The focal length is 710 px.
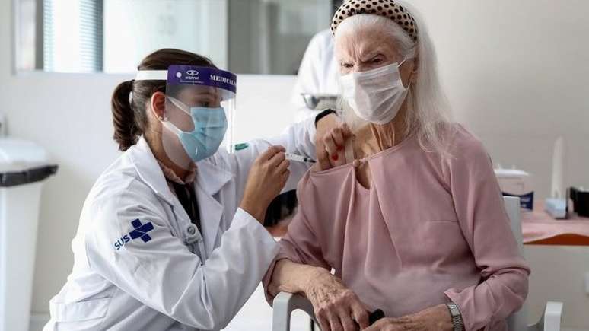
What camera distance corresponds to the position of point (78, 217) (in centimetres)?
349

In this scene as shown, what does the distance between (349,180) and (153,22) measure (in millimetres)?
1937

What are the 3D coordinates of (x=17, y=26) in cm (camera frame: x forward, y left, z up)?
(348, 136, 68)

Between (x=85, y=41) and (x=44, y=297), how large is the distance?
1288 mm

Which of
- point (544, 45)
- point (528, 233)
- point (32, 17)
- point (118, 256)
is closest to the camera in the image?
point (118, 256)

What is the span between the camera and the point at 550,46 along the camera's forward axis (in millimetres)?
2961

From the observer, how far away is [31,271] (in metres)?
3.25

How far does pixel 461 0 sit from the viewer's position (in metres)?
3.00

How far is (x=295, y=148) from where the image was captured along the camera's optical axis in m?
2.09

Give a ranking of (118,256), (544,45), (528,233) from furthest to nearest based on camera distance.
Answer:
1. (544,45)
2. (528,233)
3. (118,256)

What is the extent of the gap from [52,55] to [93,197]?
6.58 ft

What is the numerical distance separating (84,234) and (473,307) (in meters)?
0.94

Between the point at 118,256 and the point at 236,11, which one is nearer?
the point at 118,256

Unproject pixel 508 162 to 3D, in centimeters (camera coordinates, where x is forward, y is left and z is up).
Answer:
(303, -91, 1)

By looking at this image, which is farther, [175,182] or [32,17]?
[32,17]

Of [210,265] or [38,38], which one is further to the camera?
[38,38]

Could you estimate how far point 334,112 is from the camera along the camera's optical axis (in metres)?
2.09

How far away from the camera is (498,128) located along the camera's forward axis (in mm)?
3018

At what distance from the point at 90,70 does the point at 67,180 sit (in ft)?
1.81

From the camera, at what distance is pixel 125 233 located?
1.63m

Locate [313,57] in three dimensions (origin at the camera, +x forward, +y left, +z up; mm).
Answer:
(3109, -85, 473)

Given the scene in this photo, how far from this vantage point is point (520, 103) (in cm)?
300

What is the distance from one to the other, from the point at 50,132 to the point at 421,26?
2.29 meters
